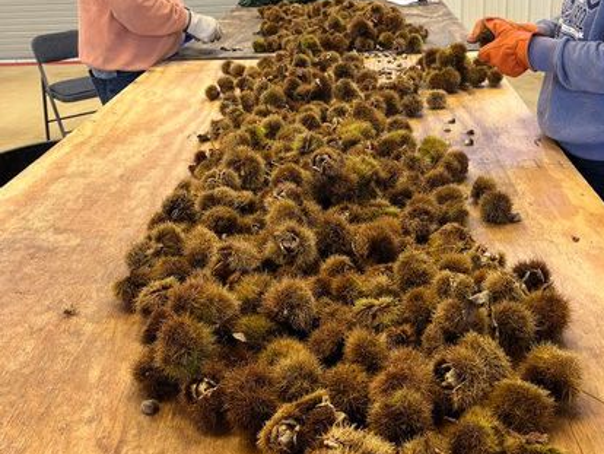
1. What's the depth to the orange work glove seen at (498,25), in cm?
It's about 312.2 centimeters away.
